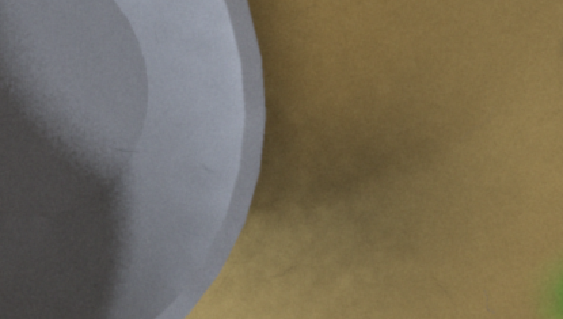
[request] What's the depth to point 239,156? A rough figure will do.
[reply] Around 0.13 m.
[request] is point 546,242 more distant from the lens than point 213,30
[reply] Yes.
[request] If I'm looking through this camera, how far away is point 436,8? A rough figure will do.
[reply] Around 0.16 m.
[request] How far does point 99,4 lie from the point of view of this shot? A rough figure will do.
[reply] Around 0.16 m.
[request] distance camera point 266,174
A rough figure will do.
[reply] Around 0.17 m.
[request] What's the z-distance of point 358,106 from the camera? A rough figure will do.
[reply] Around 0.16 m.
